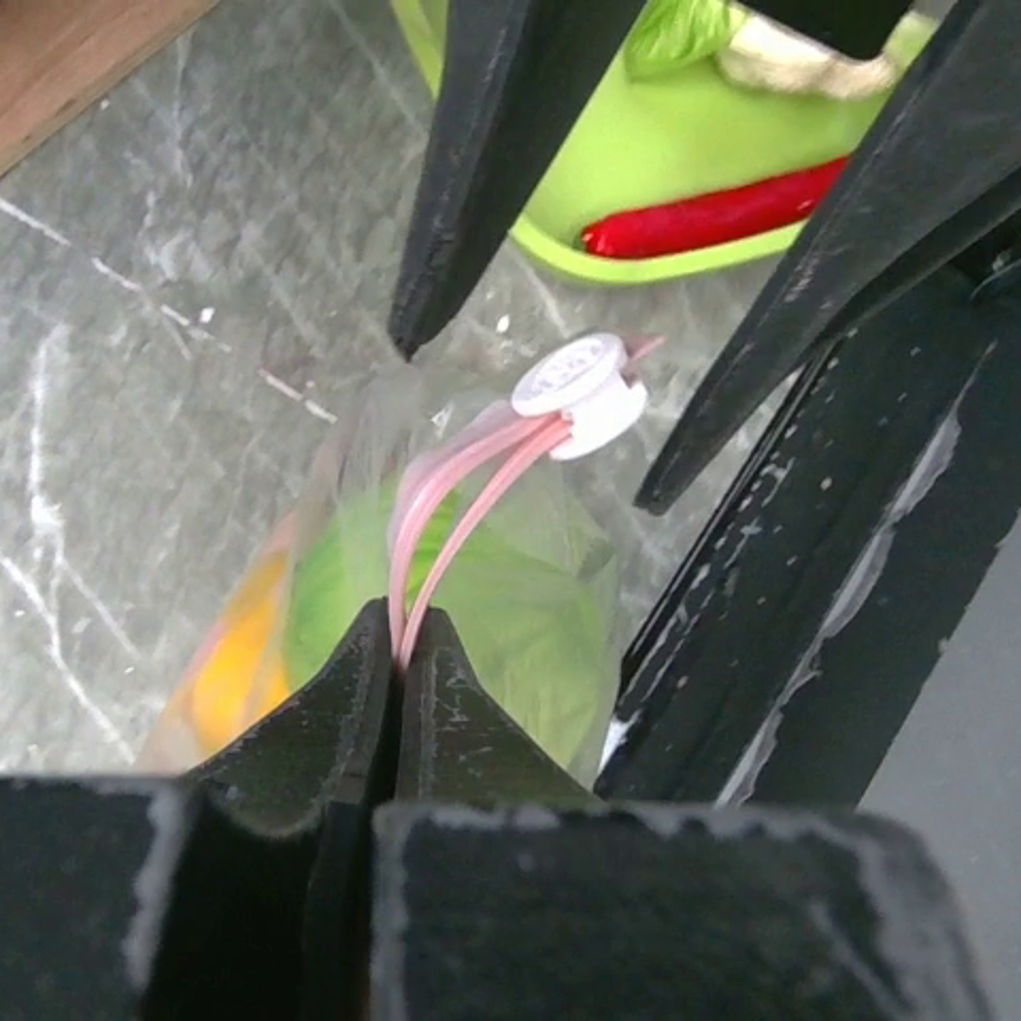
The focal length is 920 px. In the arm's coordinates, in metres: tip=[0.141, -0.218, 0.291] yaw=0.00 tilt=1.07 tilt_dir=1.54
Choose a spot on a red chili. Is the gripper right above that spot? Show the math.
Red chili: pixel (732, 213)
Where the gripper would land: (408, 661)
Offset right in the image ~ 0.146 m
Offset up in the image ~ 0.203 m
Image right, in the arm's axes = (cos(yaw), sin(yaw)) = (cos(0.00), sin(0.00)) = (1.000, 0.000)
Image up, in the arm's axes = (-sin(yaw), cos(yaw)) = (0.000, 1.000)
Move = offset right * image right + offset up * image up = 0.146 * (1.000, 0.000) + 0.203 * (0.000, 1.000) = (0.146, 0.203) m
Target = tip + move = (0.141, -0.218) + (0.146, 0.203) = (0.287, -0.015) m
Length of the move = sqrt(0.146**2 + 0.203**2) = 0.250 m
Lined up (within 0.02 m)? 0.250 >= 0.02, so no
